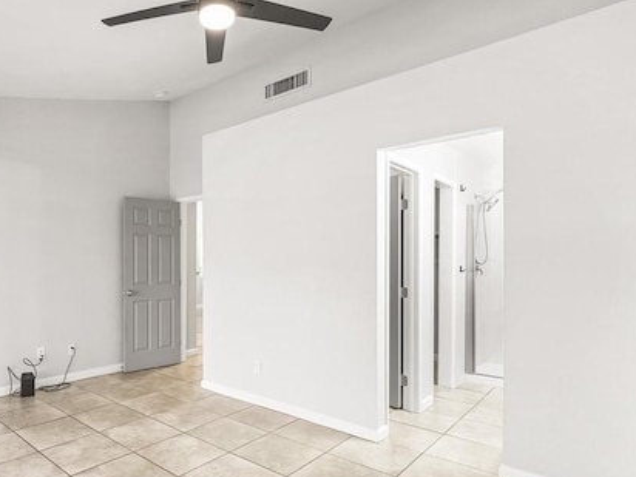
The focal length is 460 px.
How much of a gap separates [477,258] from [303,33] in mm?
3428

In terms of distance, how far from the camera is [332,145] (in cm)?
383

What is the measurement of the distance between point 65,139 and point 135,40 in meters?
1.86

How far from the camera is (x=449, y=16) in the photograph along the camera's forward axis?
346 centimetres

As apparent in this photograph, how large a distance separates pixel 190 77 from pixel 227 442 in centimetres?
352

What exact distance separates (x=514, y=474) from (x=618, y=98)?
2.25 metres

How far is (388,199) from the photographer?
379cm

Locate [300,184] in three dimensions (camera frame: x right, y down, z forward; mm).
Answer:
(-176, -465, 4022)

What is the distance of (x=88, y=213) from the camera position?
494 cm

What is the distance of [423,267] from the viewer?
4.38 meters

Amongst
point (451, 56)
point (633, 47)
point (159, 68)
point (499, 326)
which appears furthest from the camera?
point (499, 326)

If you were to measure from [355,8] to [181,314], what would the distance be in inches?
158

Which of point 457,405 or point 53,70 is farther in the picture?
point 457,405

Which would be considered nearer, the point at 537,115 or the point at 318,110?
the point at 537,115

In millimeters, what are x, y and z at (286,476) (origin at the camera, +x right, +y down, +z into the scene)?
(-213, 1545, 2888)

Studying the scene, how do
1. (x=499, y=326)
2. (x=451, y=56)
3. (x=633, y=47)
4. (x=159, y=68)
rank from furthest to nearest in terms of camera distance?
(x=499, y=326) → (x=159, y=68) → (x=451, y=56) → (x=633, y=47)

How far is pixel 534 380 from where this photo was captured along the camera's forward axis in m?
2.93

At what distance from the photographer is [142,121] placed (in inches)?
213

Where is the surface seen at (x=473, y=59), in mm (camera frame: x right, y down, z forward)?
(980, -1158, 3219)

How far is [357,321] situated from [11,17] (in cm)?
326

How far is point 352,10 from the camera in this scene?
367 centimetres

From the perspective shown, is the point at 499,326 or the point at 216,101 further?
the point at 499,326

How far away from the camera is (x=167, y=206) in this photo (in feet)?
18.1
